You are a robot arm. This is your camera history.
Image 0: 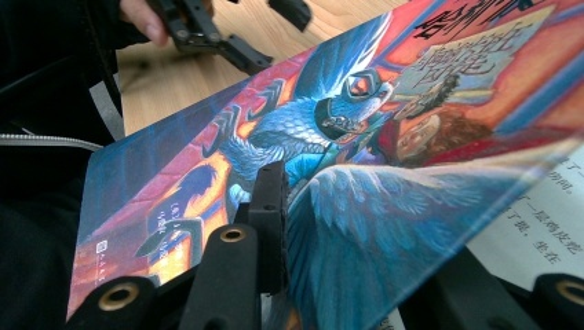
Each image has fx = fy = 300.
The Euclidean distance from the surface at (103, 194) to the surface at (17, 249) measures 109 mm.
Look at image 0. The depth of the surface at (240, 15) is 365 mm.
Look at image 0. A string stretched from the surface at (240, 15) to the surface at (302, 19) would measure 144 mm.
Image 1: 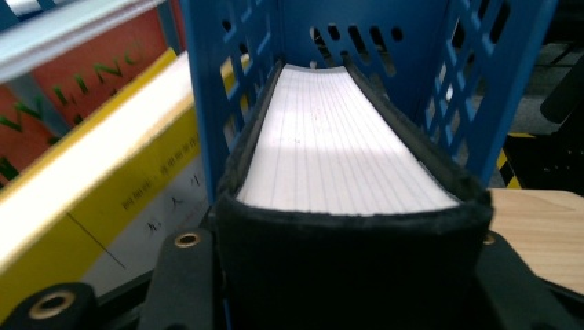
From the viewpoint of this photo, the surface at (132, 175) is 91 mm away.
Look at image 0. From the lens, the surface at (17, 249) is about 221 mm away.
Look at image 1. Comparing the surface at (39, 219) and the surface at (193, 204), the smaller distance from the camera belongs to the surface at (39, 219).
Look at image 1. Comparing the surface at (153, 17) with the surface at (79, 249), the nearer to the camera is the surface at (79, 249).
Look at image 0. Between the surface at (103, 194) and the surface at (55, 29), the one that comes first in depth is the surface at (103, 194).
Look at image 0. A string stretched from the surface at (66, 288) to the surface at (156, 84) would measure 209 mm.
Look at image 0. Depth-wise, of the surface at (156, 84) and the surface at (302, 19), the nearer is the surface at (302, 19).
